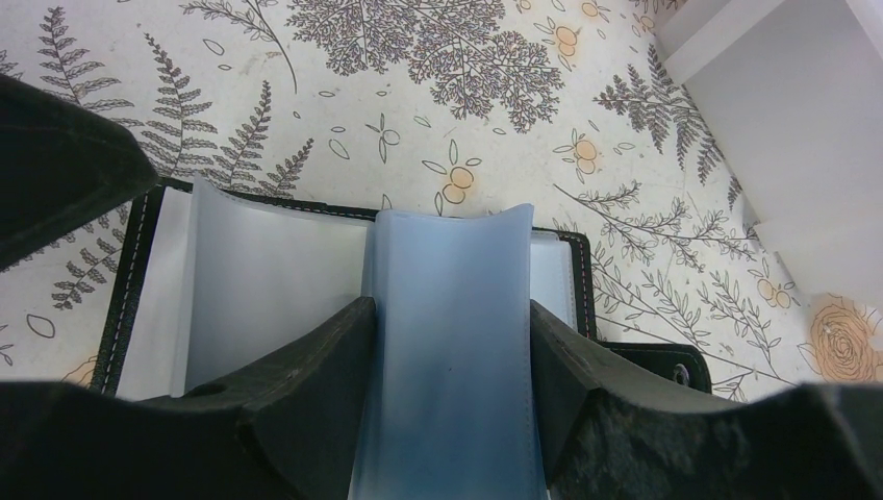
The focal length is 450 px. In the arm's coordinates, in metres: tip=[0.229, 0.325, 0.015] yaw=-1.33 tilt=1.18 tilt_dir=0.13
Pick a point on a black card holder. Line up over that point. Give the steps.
Black card holder: pixel (267, 282)
Spot straight below the gripper: (443, 310)
Gap right in the picture ≈ -0.057 m
Gap up in the picture ≈ 0.007 m
Picture right, in the arm's axes = (cos(yaw), sin(yaw)) = (cos(-1.33), sin(-1.33)) = (0.238, -0.971)
Picture up, in the arm's axes = (-sin(yaw), cos(yaw)) = (0.971, 0.238)
Move = gap right × picture right + gap up × picture up = -0.057 × (0.238, -0.971) + 0.007 × (0.971, 0.238) = (-0.007, 0.057) m
Target = tip + move = (0.229, 0.325) + (-0.007, 0.057) = (0.222, 0.382) m
Length of the move = √((-0.007)² + 0.057²) = 0.057 m
Lined up before moving (within 0.02 m)? 0.057 ≥ 0.02, so no
